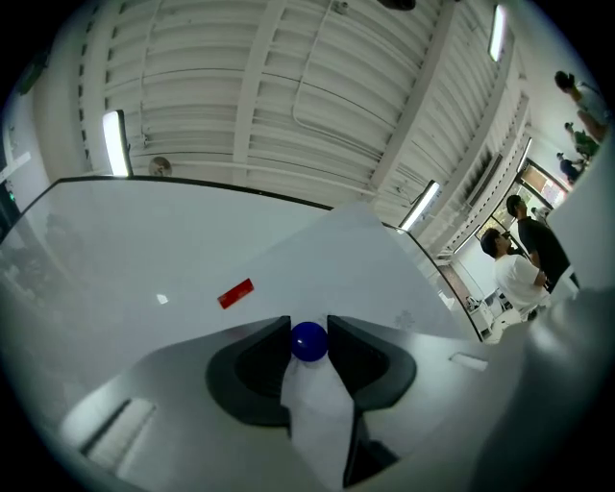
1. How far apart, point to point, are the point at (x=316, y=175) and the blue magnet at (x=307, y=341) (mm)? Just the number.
1638
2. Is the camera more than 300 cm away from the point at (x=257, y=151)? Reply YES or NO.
NO.
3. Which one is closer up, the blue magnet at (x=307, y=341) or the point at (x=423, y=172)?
blue magnet at (x=307, y=341)
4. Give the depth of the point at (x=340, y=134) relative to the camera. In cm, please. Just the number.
122.2
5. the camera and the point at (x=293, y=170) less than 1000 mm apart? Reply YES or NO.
NO.
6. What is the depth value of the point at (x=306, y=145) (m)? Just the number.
1.256
